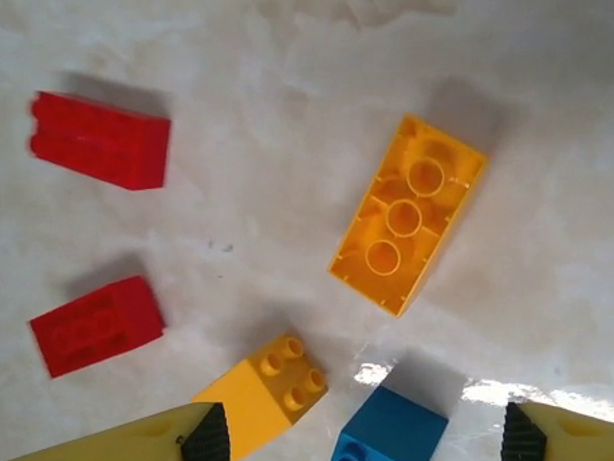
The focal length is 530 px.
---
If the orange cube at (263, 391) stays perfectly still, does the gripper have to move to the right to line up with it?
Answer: No
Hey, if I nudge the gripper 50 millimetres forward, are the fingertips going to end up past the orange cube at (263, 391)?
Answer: No
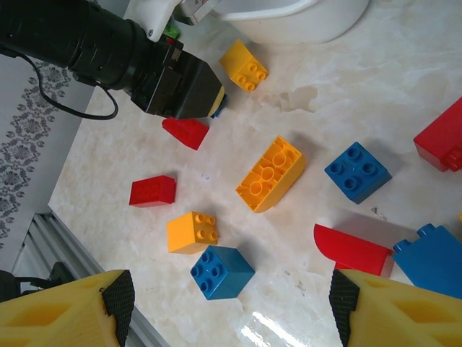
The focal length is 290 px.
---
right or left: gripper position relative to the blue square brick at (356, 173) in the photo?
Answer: Left
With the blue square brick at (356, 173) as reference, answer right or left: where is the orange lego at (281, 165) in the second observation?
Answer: Left
